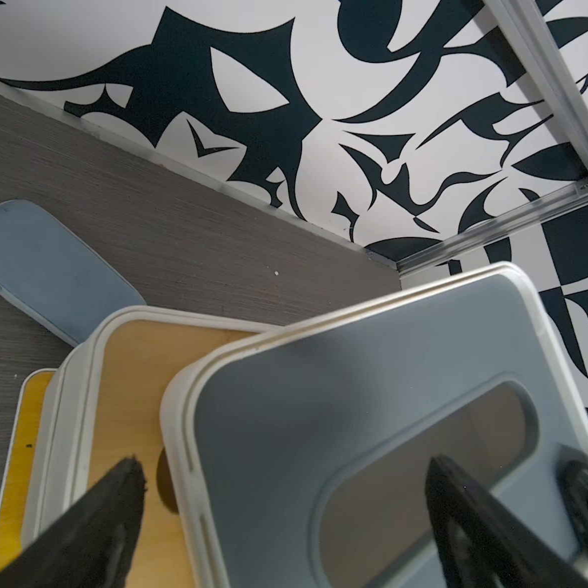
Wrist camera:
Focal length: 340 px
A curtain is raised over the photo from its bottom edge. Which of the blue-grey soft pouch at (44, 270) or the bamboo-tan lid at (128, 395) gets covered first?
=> the bamboo-tan lid
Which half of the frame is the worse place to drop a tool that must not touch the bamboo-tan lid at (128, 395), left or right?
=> left
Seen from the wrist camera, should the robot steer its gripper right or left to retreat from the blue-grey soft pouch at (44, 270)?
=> right
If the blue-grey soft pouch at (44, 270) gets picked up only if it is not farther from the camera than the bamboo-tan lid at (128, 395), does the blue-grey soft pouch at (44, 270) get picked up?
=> no
